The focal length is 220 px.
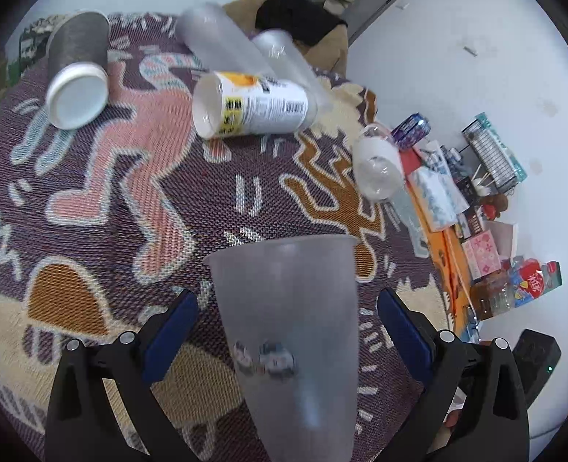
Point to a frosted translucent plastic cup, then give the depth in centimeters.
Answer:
[290,333], 8.5 centimeters

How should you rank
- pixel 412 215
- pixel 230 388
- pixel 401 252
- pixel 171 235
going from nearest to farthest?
pixel 230 388, pixel 171 235, pixel 401 252, pixel 412 215

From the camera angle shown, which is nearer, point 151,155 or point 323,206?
point 151,155

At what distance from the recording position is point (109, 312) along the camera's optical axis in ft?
0.324

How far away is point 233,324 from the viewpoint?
96 mm

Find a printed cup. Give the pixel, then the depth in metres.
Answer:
(251, 103), 0.166 metres

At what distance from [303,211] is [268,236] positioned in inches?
2.07

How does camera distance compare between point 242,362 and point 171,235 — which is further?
point 171,235

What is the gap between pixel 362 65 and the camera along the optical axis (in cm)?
117.7

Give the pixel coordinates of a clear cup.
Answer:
(378, 166)

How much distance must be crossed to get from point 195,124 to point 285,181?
0.109m

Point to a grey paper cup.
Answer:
(77, 66)

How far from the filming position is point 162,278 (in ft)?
0.418

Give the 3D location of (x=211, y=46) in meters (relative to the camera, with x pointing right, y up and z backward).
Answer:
(-0.096, 0.242, -0.209)

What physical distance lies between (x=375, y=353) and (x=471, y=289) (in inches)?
21.19

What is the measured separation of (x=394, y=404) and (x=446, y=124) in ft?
3.635

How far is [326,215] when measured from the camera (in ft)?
0.767

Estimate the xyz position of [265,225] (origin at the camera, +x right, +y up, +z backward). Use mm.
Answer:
(-16, 4, -188)

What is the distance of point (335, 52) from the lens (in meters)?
0.599

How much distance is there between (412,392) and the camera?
19.7 centimetres

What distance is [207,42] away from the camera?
206 millimetres
